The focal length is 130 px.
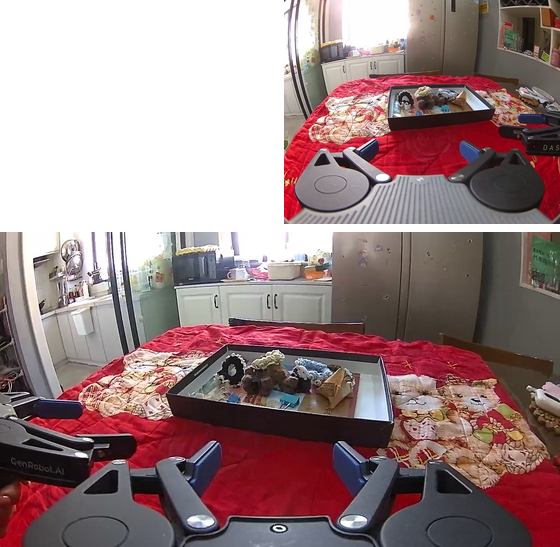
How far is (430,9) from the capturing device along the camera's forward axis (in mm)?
1125

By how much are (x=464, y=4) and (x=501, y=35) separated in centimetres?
59.5

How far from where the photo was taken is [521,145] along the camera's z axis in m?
0.261

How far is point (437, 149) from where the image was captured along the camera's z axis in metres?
0.271

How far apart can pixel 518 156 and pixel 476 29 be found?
1751mm

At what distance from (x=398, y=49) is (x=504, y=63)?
1.462 metres

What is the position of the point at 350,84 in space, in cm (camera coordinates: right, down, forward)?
(-37.0, -13.2, 59.9)

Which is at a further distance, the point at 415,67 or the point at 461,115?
the point at 415,67

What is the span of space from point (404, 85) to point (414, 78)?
19.2 cm

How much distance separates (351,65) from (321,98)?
84.1 centimetres

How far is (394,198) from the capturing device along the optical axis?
44 millimetres

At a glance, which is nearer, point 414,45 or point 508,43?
point 508,43

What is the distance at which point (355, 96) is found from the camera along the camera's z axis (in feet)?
1.586

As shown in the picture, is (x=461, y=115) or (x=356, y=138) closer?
(x=356, y=138)

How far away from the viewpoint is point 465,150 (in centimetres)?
12.2

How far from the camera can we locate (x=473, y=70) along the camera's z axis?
157.1 centimetres

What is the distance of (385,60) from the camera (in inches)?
66.92

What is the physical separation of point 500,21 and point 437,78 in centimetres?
118.7

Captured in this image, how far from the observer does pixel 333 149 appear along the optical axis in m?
0.247

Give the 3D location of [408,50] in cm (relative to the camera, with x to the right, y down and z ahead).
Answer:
(-13.2, -67.5, 135.1)

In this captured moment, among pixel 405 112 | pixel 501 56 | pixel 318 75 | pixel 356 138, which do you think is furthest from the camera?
pixel 318 75

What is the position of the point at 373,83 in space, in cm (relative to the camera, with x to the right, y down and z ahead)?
(-23.0, -12.9, 59.5)

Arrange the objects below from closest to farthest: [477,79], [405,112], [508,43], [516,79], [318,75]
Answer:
[405,112] → [477,79] → [516,79] → [508,43] → [318,75]
